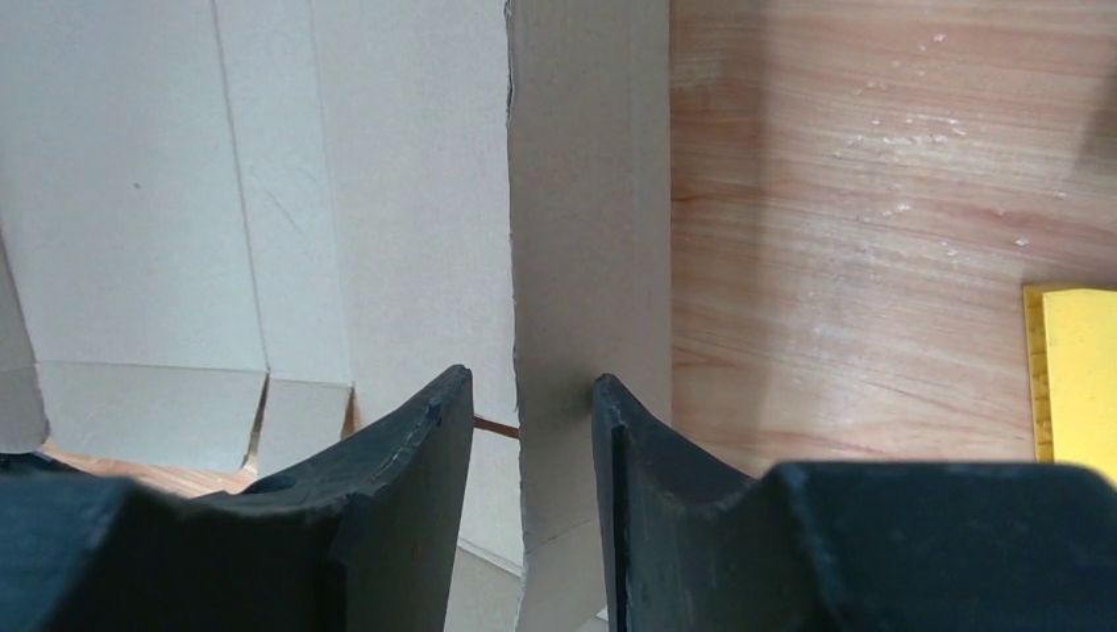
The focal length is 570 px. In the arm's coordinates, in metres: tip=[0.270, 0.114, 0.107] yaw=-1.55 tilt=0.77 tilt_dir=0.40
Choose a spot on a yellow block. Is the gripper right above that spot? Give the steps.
Yellow block: at (1068, 315)
Going straight down, the gripper lands at: (530, 380)
Error right in the picture ≈ 0.145 m
Error up in the picture ≈ 0.012 m
Picture right, in the arm's axes = (cos(yaw), sin(yaw)) = (cos(-1.55), sin(-1.55)) = (0.021, -1.000)
Picture up, in the arm's axes = (-sin(yaw), cos(yaw)) = (1.000, 0.021)
Move = error right × picture right + error up × picture up = 0.145 × (0.021, -1.000) + 0.012 × (1.000, 0.021) = (0.015, -0.145) m
Goal = tip + move = (0.270, 0.114) + (0.015, -0.145) = (0.285, -0.031) m
Length of the move = √(0.015² + (-0.145)²) = 0.146 m
Lined up (within 0.02 m)? 0.146 ≥ 0.02, so no
